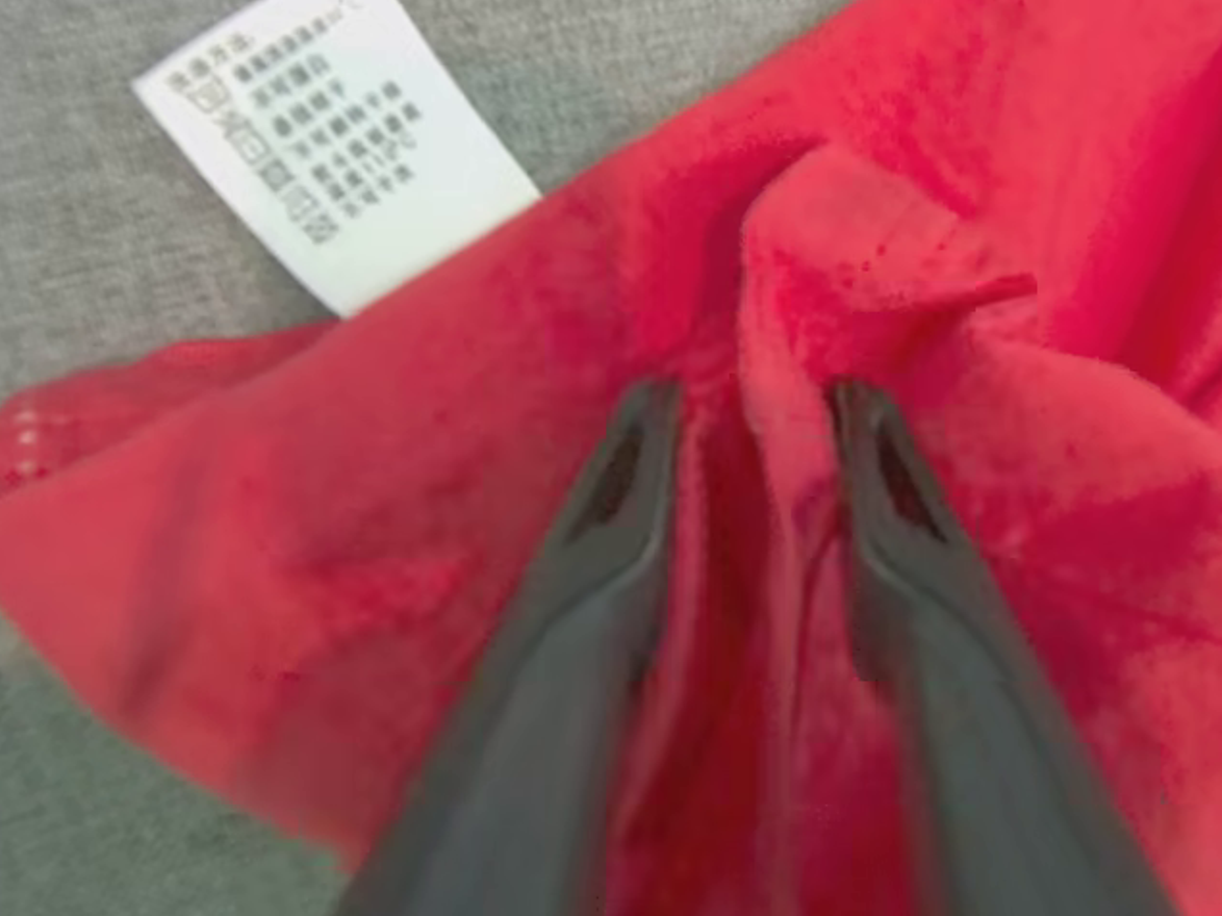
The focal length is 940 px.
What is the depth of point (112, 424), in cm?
9.0
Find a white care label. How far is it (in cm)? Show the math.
Location: (314, 112)
Opposite edges: (240, 10), (429, 268)
Apparent span = sqrt((429 - 240)^2 + (268 - 10)^2) = 320 px
Real span: about 3.2 cm
Distance from the camera = focal length * real span / apparent span = 940 * 3.2 / 320 = 9.4 cm
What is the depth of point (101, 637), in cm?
8.6
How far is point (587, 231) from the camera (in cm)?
10.3
